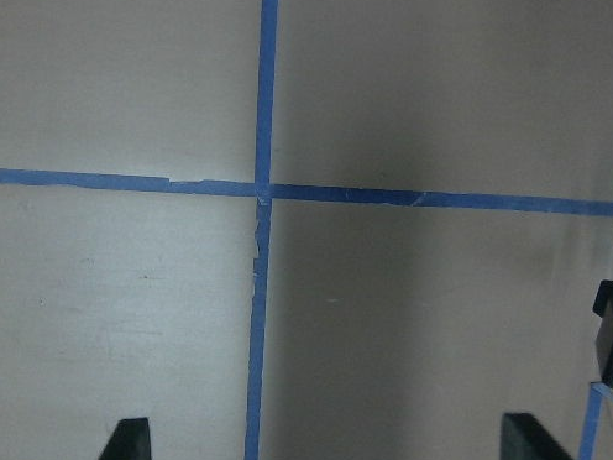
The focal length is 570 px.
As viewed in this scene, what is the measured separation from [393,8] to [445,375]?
25.1 cm

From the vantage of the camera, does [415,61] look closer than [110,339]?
Yes

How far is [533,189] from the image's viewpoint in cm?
38.6

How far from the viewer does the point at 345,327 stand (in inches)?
15.85

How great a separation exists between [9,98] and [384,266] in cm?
27.3

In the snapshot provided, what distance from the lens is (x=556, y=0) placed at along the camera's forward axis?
0.36 meters

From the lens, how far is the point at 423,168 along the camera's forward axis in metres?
0.38

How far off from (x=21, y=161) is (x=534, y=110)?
33.8 cm

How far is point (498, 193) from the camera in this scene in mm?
386

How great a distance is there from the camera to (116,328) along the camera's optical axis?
39.9 cm

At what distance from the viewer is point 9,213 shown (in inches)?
14.94

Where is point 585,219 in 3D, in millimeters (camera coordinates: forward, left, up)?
(391, -185, 7)

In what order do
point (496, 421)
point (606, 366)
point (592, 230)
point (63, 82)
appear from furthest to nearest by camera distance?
point (496, 421)
point (592, 230)
point (63, 82)
point (606, 366)

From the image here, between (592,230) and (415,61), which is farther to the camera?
(592,230)

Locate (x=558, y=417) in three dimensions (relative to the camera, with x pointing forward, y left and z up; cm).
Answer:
(42.0, -17.9, -13.4)

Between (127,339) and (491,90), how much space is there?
0.30m

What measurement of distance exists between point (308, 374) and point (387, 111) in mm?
189

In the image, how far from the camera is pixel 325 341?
40.4cm

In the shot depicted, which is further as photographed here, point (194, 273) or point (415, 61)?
point (194, 273)

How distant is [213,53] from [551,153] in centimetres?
22.9

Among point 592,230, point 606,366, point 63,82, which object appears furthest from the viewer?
point 592,230

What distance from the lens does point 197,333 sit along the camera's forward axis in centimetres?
40.1

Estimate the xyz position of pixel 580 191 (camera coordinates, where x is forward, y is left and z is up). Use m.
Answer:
(0.387, -0.180, 0.026)
